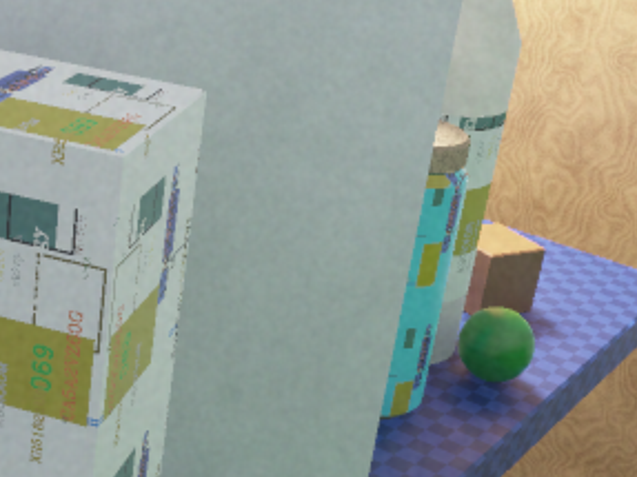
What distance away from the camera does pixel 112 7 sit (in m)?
0.440

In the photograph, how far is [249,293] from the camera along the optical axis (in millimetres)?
495

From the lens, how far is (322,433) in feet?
1.729

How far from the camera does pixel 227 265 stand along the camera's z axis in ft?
1.600

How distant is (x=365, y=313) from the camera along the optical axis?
0.509 meters
